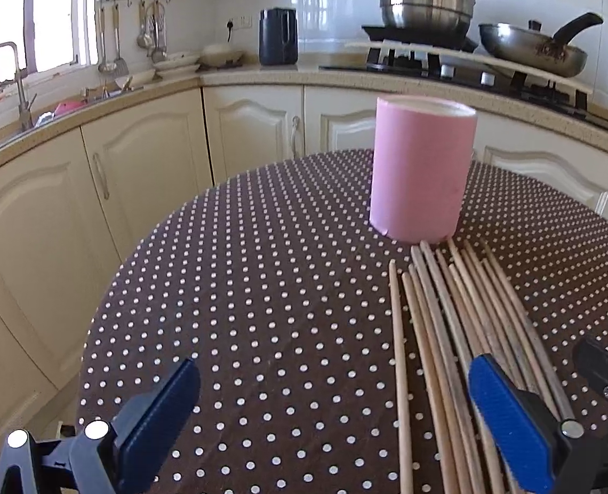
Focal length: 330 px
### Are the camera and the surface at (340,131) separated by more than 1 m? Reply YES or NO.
NO.

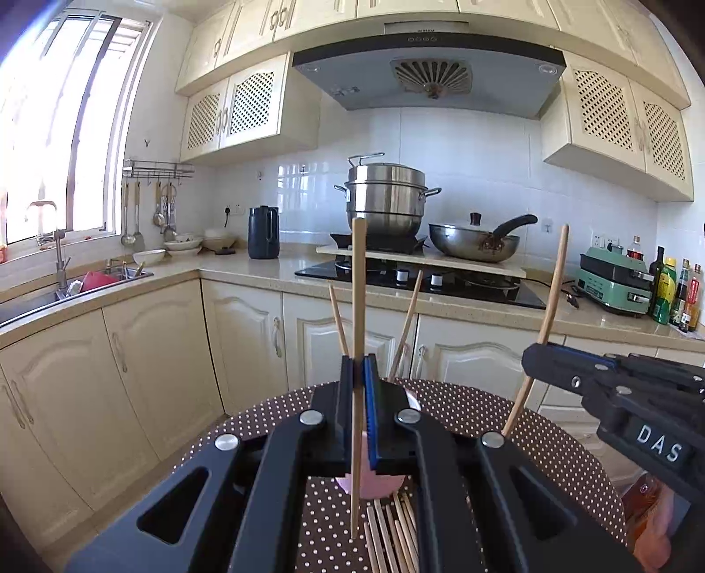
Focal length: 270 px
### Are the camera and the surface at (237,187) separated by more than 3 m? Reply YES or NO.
NO.

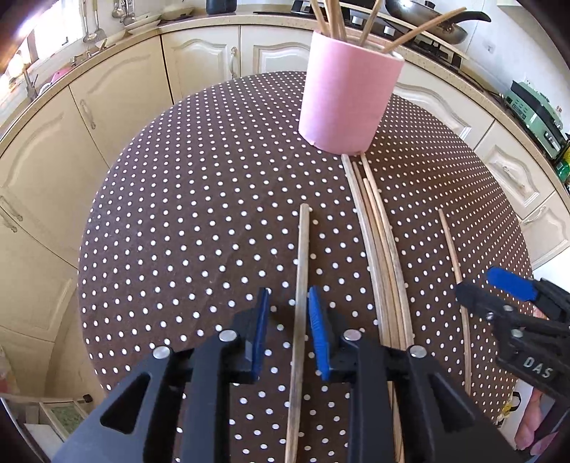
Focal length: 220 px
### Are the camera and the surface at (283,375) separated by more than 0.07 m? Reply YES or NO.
YES.

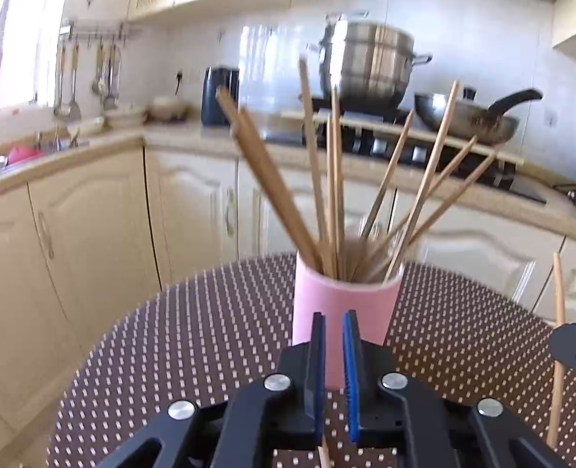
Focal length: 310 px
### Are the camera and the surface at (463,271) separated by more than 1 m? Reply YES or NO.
NO.

